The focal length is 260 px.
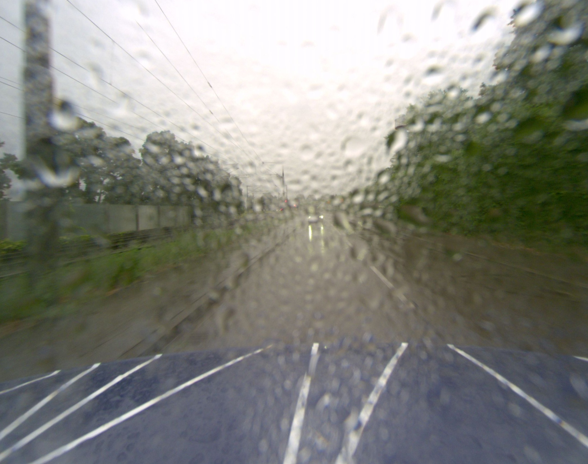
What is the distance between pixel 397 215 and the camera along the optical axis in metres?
20.9

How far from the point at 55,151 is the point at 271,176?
22.0 m

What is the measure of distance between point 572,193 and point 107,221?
66.8 feet

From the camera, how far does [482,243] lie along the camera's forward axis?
9798 mm

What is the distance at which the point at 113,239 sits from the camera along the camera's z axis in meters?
16.3

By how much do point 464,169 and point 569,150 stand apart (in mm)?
4504

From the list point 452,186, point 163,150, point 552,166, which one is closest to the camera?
point 552,166

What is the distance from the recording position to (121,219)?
56.3ft

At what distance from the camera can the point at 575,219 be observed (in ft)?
19.7

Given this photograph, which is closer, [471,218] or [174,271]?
[174,271]

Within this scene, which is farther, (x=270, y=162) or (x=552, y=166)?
(x=270, y=162)

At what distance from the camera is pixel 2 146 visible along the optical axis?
18.3 meters

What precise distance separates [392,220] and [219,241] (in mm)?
16773

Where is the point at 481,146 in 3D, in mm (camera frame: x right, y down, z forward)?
(6862, -3103, 8819)

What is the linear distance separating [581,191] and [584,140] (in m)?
1.63

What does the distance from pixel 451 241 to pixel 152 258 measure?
11.0 meters

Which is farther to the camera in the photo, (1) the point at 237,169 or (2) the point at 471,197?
(1) the point at 237,169

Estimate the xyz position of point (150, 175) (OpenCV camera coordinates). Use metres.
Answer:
(-12.47, -5.07, 23.85)

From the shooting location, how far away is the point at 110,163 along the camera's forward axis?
18481 mm

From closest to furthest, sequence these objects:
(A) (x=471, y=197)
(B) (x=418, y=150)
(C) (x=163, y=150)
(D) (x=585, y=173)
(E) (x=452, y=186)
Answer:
(D) (x=585, y=173) < (A) (x=471, y=197) < (E) (x=452, y=186) < (C) (x=163, y=150) < (B) (x=418, y=150)

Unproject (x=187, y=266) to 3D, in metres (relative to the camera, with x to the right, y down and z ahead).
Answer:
(-3.01, 0.95, 7.96)

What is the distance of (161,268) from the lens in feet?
22.8

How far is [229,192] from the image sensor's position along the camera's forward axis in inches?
1753
